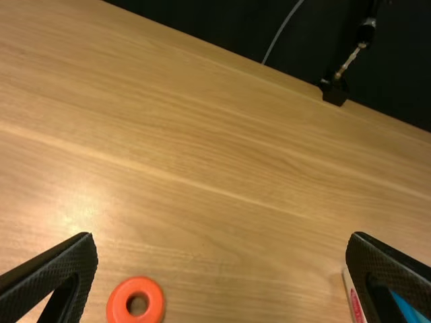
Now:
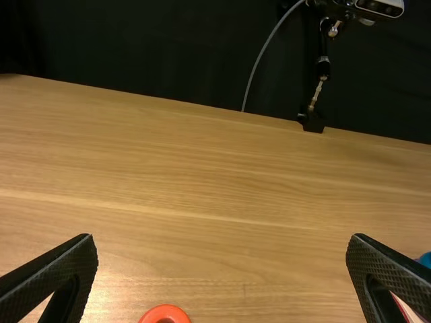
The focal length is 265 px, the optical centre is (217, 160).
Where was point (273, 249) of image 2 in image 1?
[257, 232]
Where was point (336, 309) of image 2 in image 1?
[301, 301]
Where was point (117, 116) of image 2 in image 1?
[124, 47]
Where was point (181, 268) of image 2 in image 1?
[164, 237]
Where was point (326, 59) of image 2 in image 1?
[373, 23]
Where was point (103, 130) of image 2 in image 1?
[107, 63]
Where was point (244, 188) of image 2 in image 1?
[244, 159]
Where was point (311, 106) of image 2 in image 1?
[338, 74]
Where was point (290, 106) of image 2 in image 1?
[316, 68]
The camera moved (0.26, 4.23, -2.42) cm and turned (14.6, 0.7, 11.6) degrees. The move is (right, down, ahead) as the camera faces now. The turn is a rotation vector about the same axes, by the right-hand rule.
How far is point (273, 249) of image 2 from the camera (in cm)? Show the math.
Same point in image 1: (257, 232)
Lens distortion: small
Without the rotation = (257, 232) rotated by (-14.6, -0.7, -11.6) degrees = (280, 300)
Parallax in y = 300 - 249 = 51 px
Pixels from centre = 300 - 160 = 140 px
Depth = (focal length * move down - pixels from centre * move ahead) / parallax = (265 * 4.23 - 140 * (-2.42)) / 51 = (1120.95 - (-338.8)) / 51 = 1459.75 / 51 = 28.6 cm
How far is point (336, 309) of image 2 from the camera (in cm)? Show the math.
Same point in image 1: (301, 301)
Lens distortion: small
Without the rotation = (301, 301) rotated by (-14.6, -0.7, -11.6) degrees = (352, 377)
Parallax in y = 377 - 309 = 68 px
Pixels from centre = 377 - 160 = 217 px
Depth = (focal length * move down - pixels from centre * move ahead) / parallax = (265 * 4.23 - 217 * (-2.42)) / 68 = (1120.95 - (-525.14)) / 68 = 1646.09 / 68 = 24.2 cm
